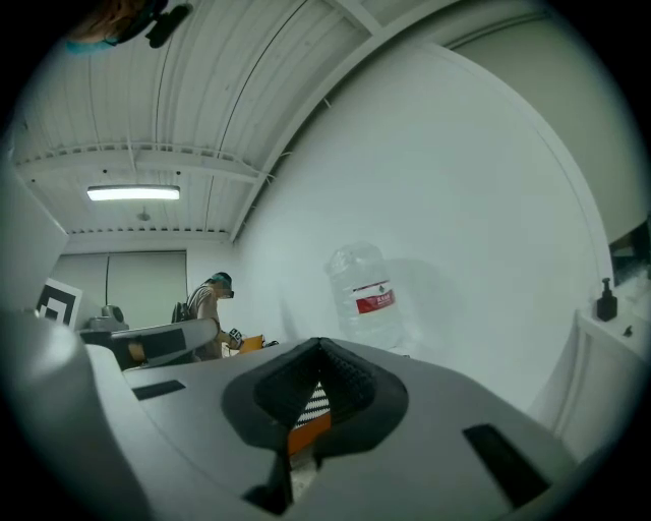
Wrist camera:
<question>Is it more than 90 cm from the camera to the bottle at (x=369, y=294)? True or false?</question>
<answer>False.</answer>
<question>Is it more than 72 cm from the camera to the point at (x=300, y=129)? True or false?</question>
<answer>True.</answer>
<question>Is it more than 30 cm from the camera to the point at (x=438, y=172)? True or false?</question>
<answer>True.</answer>
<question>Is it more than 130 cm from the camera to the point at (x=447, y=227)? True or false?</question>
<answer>False.</answer>
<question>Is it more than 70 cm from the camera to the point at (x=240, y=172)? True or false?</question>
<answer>True.</answer>
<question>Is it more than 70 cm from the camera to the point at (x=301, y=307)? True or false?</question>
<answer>True.</answer>
